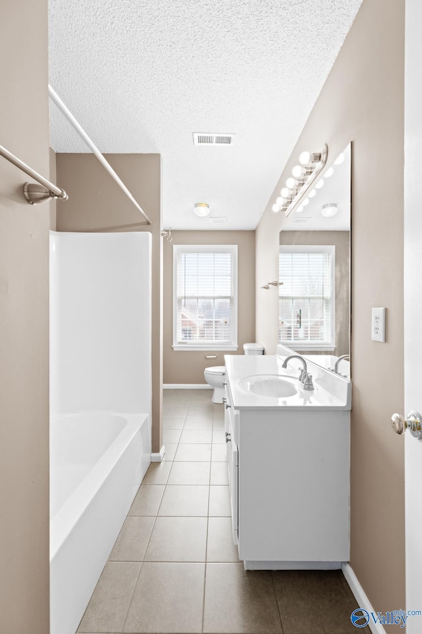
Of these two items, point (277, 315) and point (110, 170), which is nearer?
point (110, 170)

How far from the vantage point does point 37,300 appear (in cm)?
104

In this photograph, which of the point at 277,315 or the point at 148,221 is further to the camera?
the point at 277,315

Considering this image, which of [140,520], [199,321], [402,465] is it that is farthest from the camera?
[199,321]

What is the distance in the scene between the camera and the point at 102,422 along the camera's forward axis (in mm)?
2580

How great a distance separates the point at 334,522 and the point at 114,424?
5.28 ft

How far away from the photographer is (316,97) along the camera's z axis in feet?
6.77

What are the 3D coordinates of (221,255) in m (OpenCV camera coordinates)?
(0.16, -0.94, 5.38)

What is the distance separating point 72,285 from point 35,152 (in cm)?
173

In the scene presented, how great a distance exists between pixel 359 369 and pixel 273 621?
105cm

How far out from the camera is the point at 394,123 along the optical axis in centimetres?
119

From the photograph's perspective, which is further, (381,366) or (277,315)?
(277,315)

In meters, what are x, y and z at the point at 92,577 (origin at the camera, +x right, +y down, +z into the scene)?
(-0.51, 1.11, 1.51)

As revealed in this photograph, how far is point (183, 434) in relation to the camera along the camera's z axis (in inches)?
135

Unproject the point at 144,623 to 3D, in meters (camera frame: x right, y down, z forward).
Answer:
(-0.26, 1.19, 1.38)

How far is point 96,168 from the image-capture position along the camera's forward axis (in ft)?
9.16

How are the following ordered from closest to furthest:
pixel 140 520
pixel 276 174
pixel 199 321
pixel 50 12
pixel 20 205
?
pixel 20 205
pixel 50 12
pixel 140 520
pixel 276 174
pixel 199 321

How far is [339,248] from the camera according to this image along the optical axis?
1.79 metres

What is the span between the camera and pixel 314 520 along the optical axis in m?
1.57

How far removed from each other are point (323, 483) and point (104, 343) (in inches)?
69.6

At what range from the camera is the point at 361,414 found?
1.50 metres

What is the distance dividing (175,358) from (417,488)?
4494 mm

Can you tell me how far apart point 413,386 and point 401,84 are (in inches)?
37.6
